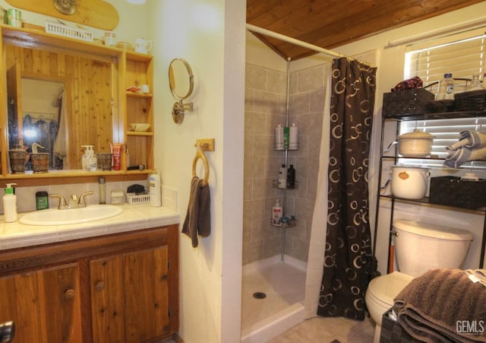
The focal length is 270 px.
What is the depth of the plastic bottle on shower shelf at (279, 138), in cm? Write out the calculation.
Edges: (279, 124), (279, 150)
True size ≈ 26.3 cm
Apparent size = 150 − 124 = 26 px
Distance from the camera = focal length × true size / apparent size = 270 × 26.3 / 26 = 273.1 cm
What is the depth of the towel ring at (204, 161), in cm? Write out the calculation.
Edges: (201, 147), (201, 184)
True size ≈ 19.7 cm
Apparent size = 184 − 147 = 37 px
Distance from the camera = focal length × true size / apparent size = 270 × 19.7 / 37 = 143.8 cm
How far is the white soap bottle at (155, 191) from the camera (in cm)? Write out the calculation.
Edges: (154, 171), (155, 207)
True size ≈ 25.5 cm
Apparent size = √((155 − 154)² + (207 − 171)²) = 36 px
Distance from the camera = focal length × true size / apparent size = 270 × 25.5 / 36 = 191.2 cm
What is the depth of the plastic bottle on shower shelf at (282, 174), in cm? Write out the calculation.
Edges: (283, 164), (282, 188)
True size ≈ 25.1 cm
Apparent size = √((283 − 282)² + (188 − 164)²) = 24 px
Distance from the camera = focal length × true size / apparent size = 270 × 25.1 / 24 = 282.4 cm
